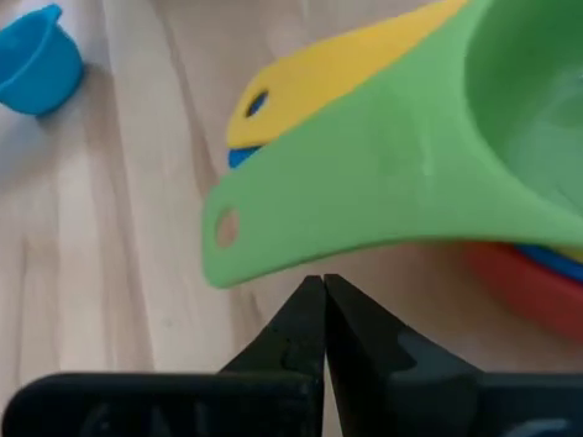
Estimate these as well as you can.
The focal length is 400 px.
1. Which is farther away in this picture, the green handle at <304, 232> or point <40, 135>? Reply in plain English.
Checking the green handle at <304, 232> against point <40, 135>, the farther from the camera turns out to be point <40, 135>.
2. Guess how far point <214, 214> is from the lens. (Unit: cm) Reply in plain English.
From the viewpoint of this photo, point <214, 214> is 10.4 cm away.
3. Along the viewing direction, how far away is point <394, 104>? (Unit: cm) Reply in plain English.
From where the picture was taken, point <394, 104> is about 7.8 cm away.
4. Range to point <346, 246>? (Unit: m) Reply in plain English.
The camera is separated from point <346, 246> by 0.077 m.
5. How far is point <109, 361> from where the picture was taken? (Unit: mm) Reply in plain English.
The camera is separated from point <109, 361> by 159 mm.
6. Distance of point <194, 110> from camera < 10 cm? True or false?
false
